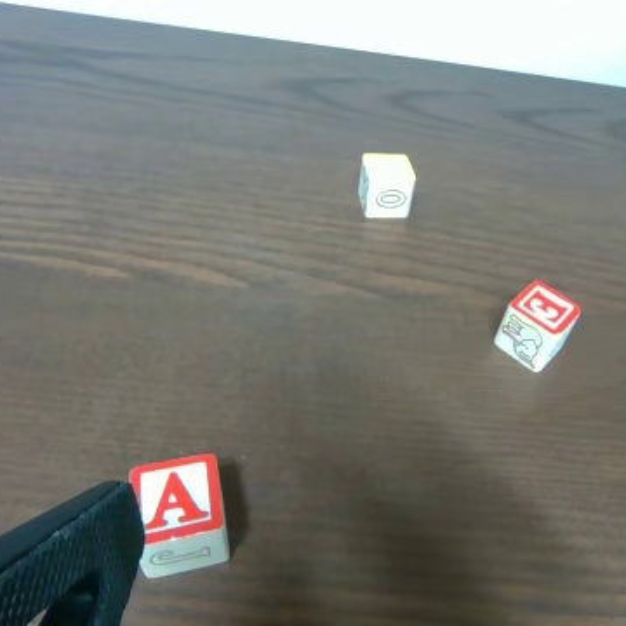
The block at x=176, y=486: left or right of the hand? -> Looks like left.
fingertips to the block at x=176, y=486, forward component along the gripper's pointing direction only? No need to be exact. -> Around 0.08m forward.
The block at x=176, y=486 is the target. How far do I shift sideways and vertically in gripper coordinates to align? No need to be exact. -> You'd move 0.08m left and 0.07m down.
